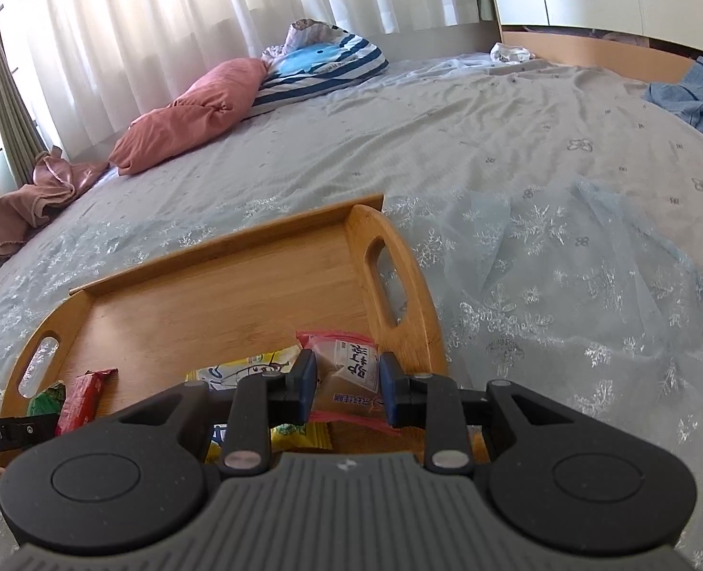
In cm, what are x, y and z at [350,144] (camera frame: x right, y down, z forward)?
(-0.2, -21.3, 51.0)

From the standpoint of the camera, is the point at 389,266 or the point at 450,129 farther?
the point at 450,129

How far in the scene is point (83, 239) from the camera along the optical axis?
1.776 ft

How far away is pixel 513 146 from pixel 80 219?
94.3cm

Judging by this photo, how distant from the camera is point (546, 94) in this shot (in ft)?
1.805

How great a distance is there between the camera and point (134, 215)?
557 millimetres

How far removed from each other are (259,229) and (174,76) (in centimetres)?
138.1

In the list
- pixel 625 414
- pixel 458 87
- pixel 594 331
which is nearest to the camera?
pixel 625 414

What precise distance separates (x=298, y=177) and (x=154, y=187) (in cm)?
44.9

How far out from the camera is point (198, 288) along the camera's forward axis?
29.5 centimetres

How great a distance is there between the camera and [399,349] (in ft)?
0.599

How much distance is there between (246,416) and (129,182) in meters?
1.013

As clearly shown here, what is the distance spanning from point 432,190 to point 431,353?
0.227 meters

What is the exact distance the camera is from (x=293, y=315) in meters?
0.244

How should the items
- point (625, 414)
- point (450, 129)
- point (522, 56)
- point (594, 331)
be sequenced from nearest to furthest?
point (625, 414) → point (594, 331) → point (450, 129) → point (522, 56)

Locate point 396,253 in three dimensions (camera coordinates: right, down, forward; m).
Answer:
(0.028, -0.020, 0.223)

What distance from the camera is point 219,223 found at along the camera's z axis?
0.395 metres

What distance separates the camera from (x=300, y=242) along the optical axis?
0.315 meters

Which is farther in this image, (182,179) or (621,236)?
(182,179)

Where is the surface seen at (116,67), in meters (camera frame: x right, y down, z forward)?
(-1.035, -0.946, 1.091)

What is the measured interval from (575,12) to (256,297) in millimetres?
1181

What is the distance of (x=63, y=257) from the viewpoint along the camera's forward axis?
50.3 centimetres
